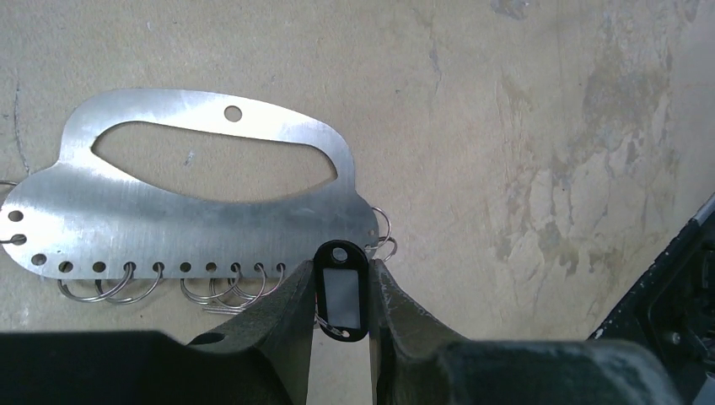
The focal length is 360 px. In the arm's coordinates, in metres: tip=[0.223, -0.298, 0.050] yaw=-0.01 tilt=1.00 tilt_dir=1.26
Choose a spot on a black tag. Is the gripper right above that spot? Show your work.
Black tag: pixel (341, 265)
Going straight down, the gripper lands at: (344, 267)
Error right in the picture ≈ -0.004 m
Error up in the picture ≈ 0.002 m
Picture right, in the arm's axes = (cos(yaw), sin(yaw)) = (cos(-0.01), sin(-0.01)) = (1.000, -0.010)
Picture up, in the arm's axes = (-sin(yaw), cos(yaw)) = (0.010, 1.000)
Move = error right × picture right + error up × picture up = -0.004 × (1.000, -0.010) + 0.002 × (0.010, 1.000) = (-0.004, 0.002) m
New position = tip + move = (0.223, -0.298) + (-0.004, 0.002) = (0.219, -0.296) m
Distance to move = √((-0.004)² + 0.002²) = 0.004 m
Lined up (within 0.02 m)? 0.004 < 0.02, so yes
